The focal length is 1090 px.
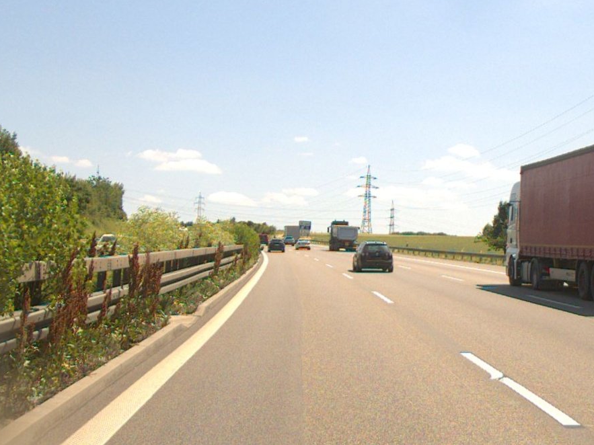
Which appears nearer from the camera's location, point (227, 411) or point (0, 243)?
point (0, 243)

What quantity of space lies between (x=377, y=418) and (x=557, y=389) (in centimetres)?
285

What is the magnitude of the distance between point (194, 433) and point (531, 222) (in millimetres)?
28760

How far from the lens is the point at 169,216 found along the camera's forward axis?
32013mm

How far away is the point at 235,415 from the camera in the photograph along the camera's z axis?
9668mm

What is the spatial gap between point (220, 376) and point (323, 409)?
265cm

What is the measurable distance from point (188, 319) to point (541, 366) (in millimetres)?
9201

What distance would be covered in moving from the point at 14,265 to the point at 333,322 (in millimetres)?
12361

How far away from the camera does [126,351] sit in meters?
14.0

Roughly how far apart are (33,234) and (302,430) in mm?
2730

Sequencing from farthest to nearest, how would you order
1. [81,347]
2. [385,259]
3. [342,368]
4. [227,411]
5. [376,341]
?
[385,259] → [376,341] → [342,368] → [81,347] → [227,411]

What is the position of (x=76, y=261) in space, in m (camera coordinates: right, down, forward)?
(-2.23, 0.38, 11.11)

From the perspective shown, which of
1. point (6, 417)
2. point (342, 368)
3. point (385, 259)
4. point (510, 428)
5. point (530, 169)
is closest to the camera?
point (6, 417)

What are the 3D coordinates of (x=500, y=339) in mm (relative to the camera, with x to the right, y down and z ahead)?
(3337, 1840, 17703)

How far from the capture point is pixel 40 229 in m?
10.9

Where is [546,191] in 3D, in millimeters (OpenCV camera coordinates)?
(7866, -935, 33923)

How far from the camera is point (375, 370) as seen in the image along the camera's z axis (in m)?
13.3

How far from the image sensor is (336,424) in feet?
30.2

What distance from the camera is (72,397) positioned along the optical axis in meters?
9.68

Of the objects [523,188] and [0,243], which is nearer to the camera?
[0,243]

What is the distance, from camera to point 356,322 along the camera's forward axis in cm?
2090

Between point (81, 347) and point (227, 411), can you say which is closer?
point (227, 411)

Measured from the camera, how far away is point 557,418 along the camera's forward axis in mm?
9584
